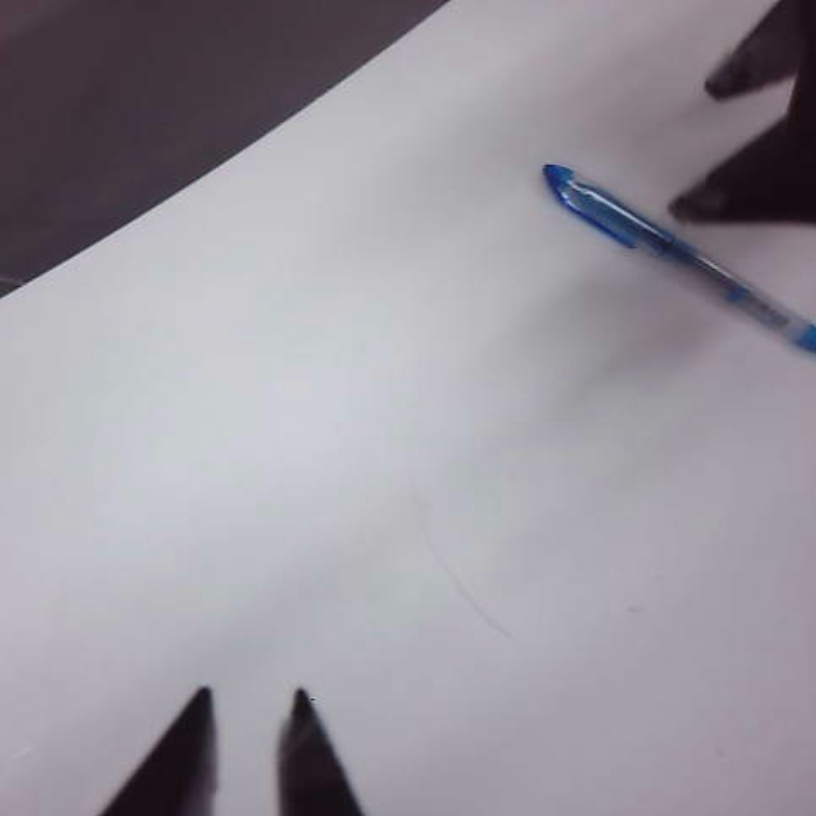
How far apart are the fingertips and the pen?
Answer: 32.5 cm
